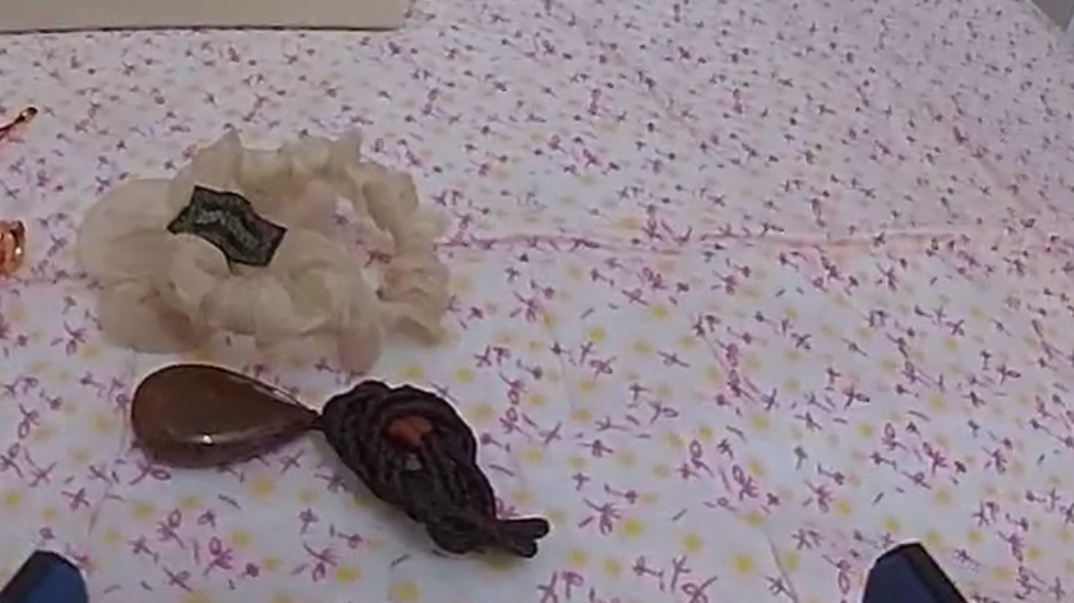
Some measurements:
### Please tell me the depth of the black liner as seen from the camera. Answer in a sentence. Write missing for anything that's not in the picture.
missing

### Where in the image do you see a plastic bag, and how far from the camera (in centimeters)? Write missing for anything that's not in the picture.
missing

